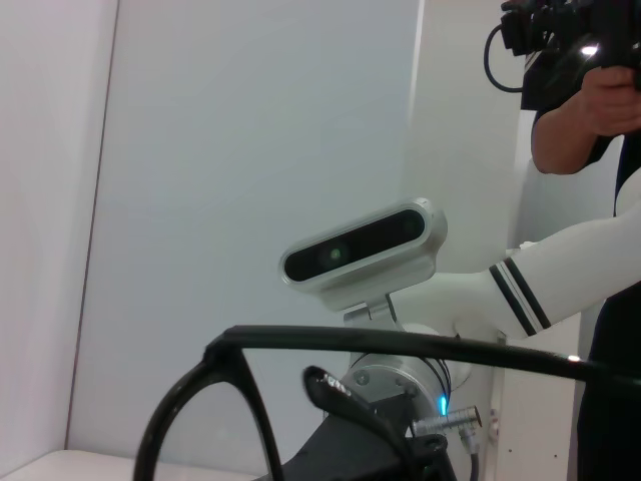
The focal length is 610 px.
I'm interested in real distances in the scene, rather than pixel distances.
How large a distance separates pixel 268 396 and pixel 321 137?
32.7 centimetres

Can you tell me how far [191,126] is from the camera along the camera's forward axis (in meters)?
0.781

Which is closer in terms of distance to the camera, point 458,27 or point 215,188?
point 215,188

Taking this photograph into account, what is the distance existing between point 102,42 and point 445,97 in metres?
1.135

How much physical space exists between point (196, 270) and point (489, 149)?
115.5 cm

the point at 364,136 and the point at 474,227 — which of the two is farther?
the point at 474,227

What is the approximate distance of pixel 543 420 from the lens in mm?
1730

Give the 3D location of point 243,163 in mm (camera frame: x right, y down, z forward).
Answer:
(-88, -100, 770)

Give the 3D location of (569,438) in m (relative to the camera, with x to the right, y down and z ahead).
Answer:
(0.713, 0.546, 1.720)

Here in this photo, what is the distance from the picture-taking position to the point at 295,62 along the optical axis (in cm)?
76.9

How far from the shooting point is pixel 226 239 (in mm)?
768

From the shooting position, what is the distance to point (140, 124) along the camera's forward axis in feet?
2.590

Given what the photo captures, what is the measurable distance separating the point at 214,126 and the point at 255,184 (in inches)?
3.63

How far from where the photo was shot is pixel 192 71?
2.579 ft

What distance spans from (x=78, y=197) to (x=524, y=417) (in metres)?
1.431

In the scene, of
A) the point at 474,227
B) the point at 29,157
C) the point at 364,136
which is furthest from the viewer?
the point at 474,227

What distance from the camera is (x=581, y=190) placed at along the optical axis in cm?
200.3

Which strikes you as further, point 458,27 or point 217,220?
point 458,27

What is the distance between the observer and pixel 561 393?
1.727 metres

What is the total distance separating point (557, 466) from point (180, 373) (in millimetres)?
1351

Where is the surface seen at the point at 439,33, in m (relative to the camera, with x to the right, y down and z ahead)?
(0.350, -0.587, 1.718)

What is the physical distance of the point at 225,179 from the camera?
772mm

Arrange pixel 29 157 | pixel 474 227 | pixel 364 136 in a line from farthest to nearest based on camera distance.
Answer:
pixel 474 227
pixel 364 136
pixel 29 157
